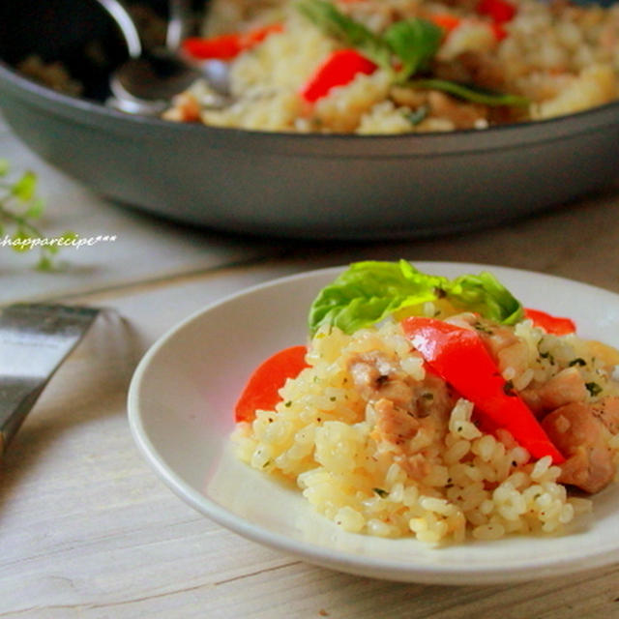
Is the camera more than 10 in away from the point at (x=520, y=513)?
Yes.

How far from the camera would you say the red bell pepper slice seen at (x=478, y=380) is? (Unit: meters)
0.401 m.

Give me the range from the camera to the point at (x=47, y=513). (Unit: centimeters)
44.1 cm.

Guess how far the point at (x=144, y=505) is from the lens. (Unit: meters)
0.444 m.

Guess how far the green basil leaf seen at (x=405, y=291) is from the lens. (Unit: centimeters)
45.2 cm.

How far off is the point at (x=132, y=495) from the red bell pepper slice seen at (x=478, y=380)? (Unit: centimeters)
10.9 cm.

